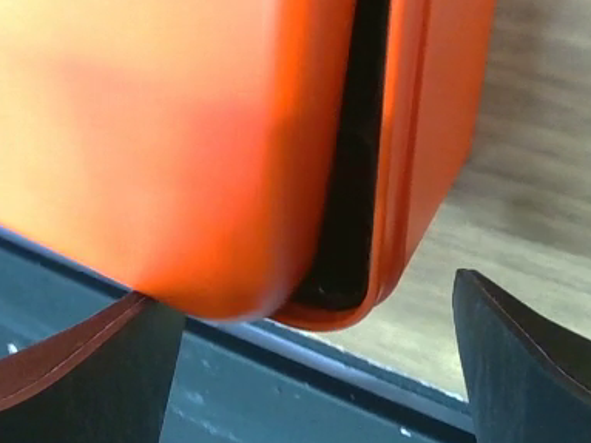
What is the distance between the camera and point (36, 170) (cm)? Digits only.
11.2

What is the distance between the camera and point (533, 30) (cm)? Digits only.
12.8

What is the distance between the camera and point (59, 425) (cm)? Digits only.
8.6

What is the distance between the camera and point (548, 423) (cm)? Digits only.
8.0

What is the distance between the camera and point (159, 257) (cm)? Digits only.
11.0

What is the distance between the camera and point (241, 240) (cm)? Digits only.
9.9

